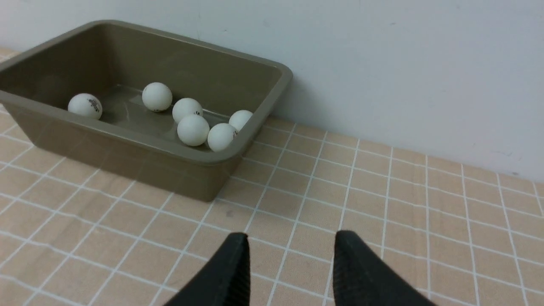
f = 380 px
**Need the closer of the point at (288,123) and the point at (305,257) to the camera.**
It looks like the point at (305,257) is nearer.

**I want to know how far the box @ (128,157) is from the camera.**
It's 0.408 metres away.

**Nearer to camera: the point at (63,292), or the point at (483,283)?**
The point at (63,292), it seems.

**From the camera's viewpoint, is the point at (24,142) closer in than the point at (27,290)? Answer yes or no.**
no

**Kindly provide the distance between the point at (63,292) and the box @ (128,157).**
Around 0.140 metres, point to point.

